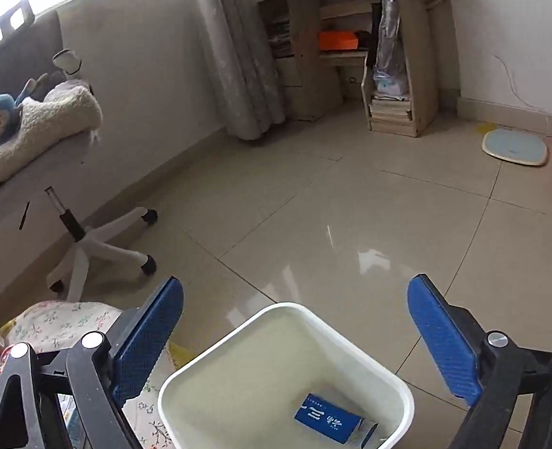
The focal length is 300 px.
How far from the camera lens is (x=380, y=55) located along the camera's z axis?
92.8 centimetres

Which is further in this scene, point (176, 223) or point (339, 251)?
point (176, 223)

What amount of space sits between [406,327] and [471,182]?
0.545 m

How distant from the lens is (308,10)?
121.9 centimetres

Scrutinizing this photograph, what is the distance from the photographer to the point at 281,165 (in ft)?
3.970

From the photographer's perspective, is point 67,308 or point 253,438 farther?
point 67,308

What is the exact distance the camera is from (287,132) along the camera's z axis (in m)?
1.467

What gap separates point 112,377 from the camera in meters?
0.065

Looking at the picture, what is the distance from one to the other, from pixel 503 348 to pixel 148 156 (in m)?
1.536

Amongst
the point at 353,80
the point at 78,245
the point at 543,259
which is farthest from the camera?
the point at 353,80

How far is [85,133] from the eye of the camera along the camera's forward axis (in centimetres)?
64.0

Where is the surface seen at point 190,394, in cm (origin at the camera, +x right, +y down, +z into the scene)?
(-11.1, 21.8, 32.3)

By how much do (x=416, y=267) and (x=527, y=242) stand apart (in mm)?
319

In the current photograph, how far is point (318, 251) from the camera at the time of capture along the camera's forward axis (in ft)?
2.593

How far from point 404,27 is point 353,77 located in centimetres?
72.8

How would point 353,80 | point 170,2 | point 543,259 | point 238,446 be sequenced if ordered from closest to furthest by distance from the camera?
point 238,446 < point 543,259 < point 170,2 < point 353,80

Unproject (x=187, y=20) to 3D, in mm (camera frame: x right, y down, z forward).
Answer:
(-484, -1033, 1215)

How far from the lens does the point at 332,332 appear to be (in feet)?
1.002

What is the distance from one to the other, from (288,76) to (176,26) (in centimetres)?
65.6

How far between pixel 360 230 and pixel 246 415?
568mm

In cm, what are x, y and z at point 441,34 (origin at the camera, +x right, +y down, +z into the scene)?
(71.7, -82.1, 94.5)

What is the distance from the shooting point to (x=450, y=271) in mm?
595
